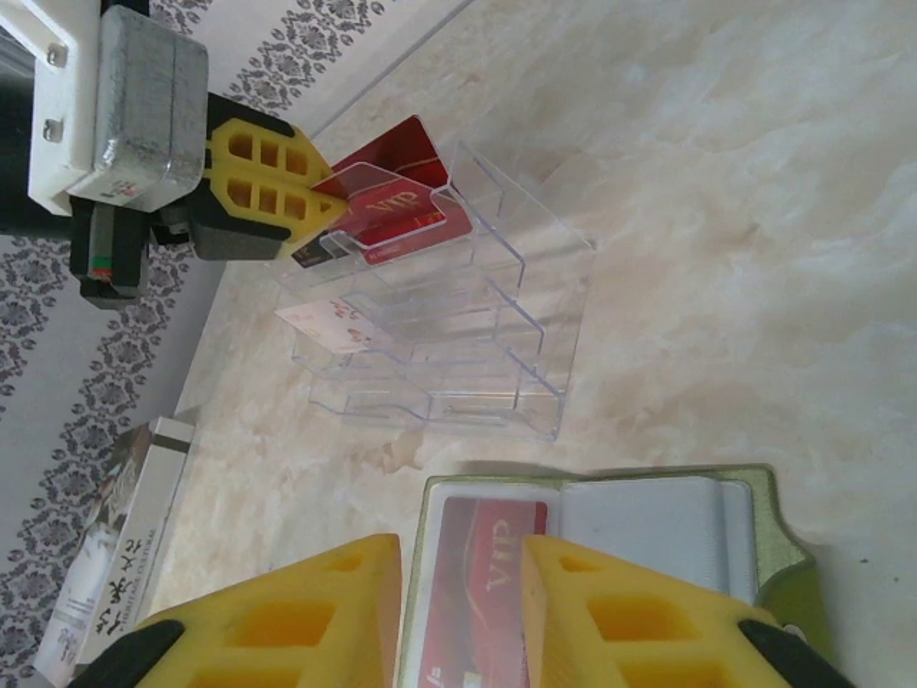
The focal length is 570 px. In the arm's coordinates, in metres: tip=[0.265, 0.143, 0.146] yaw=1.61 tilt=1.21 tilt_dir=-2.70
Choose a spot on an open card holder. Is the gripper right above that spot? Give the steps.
Open card holder: pixel (781, 566)
Spot straight below the gripper: (779, 631)
Error right in the image ~ 0.007 m
Error up in the image ~ 0.018 m
Image right, in the arm's axes = (cos(yaw), sin(yaw)) = (cos(1.61), sin(1.61)) = (-0.039, 0.999)
Image up, in the arm's axes = (-sin(yaw), cos(yaw)) = (-0.999, -0.039)
Move = error right * image right + error up * image up = 0.007 * (-0.039, 0.999) + 0.018 * (-0.999, -0.039) = (-0.018, 0.006) m
Target = tip + move = (0.265, 0.143) + (-0.018, 0.006) = (0.247, 0.149) m
Length of the move = sqrt((-0.018)**2 + 0.006**2) = 0.019 m
Lined up (within 0.02 m)? 0.019 < 0.02, so yes
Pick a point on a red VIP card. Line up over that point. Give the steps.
Red VIP card: pixel (479, 574)
Spot straight below the gripper: (779, 631)
Error right in the image ~ -0.110 m
Error up in the image ~ 0.032 m
Image right, in the arm's axes = (cos(yaw), sin(yaw)) = (cos(1.61), sin(1.61)) = (-0.039, 0.999)
Image up, in the arm's axes = (-sin(yaw), cos(yaw)) = (-0.999, -0.039)
Move = error right * image right + error up * image up = -0.110 * (-0.039, 0.999) + 0.032 * (-0.999, -0.039) = (-0.028, -0.111) m
Target = tip + move = (0.265, 0.143) + (-0.028, -0.111) = (0.237, 0.032) m
Length of the move = sqrt((-0.028)**2 + (-0.111)**2) = 0.114 m
Lined up to begin with (within 0.02 m)? 0.114 >= 0.02, so no
